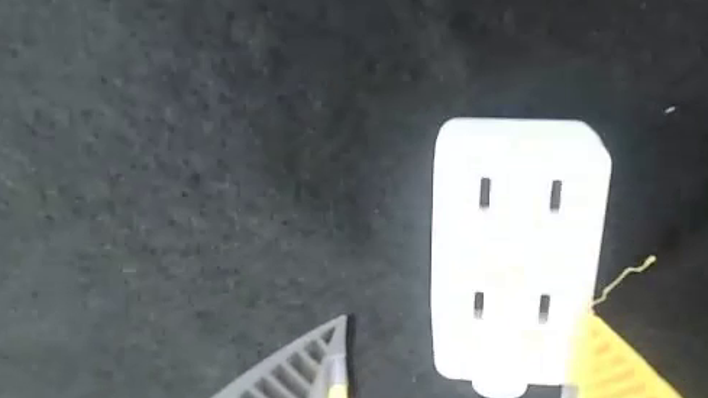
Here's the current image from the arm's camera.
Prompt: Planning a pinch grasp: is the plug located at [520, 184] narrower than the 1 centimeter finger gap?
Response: no

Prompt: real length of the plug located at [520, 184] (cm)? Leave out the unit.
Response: 5.3

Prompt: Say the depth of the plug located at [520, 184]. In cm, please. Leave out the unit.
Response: 11.1

